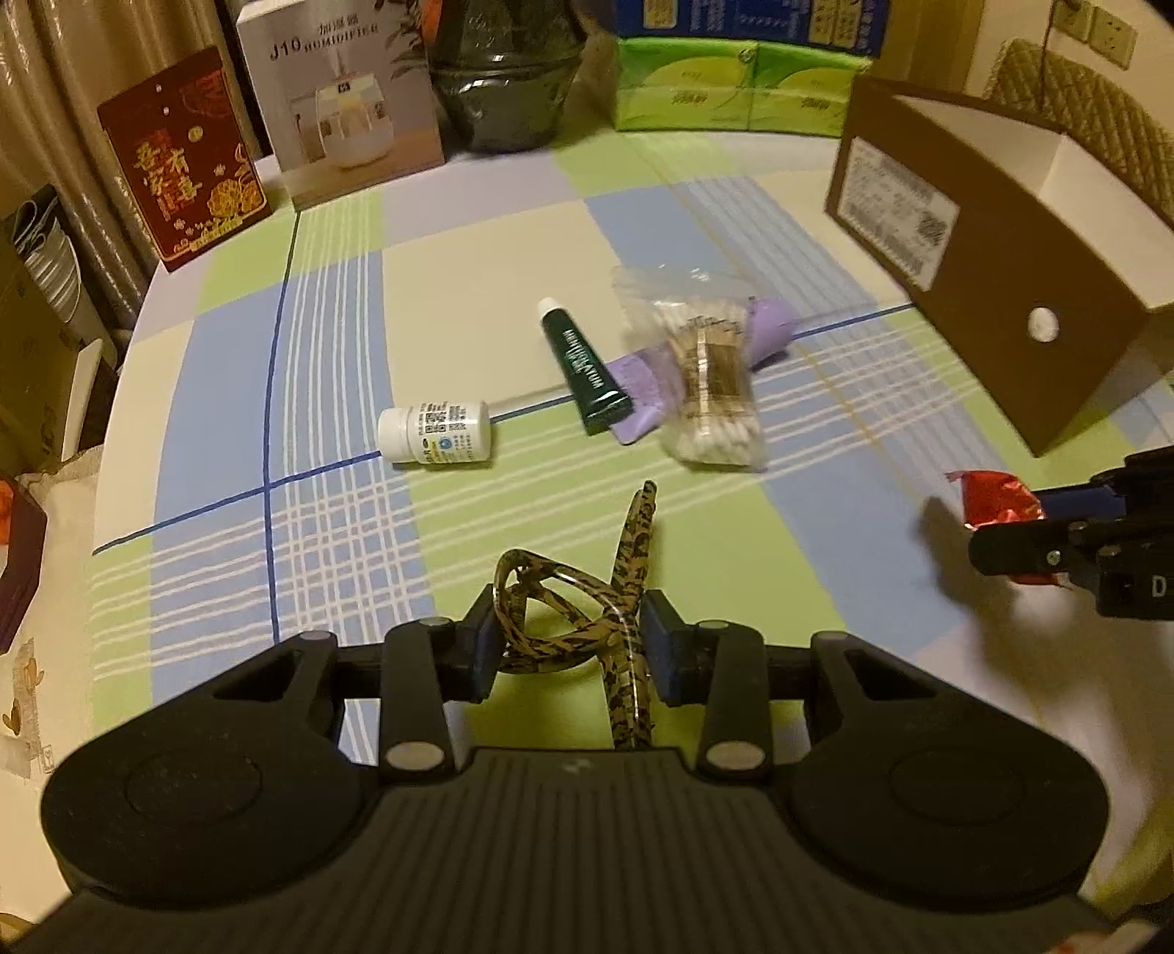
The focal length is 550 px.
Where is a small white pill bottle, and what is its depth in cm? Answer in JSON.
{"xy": [438, 432], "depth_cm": 21.7}
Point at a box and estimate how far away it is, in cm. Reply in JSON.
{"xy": [340, 84], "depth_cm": 29.2}
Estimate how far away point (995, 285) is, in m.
0.218
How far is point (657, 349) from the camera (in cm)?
23.1
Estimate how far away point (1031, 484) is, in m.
0.213
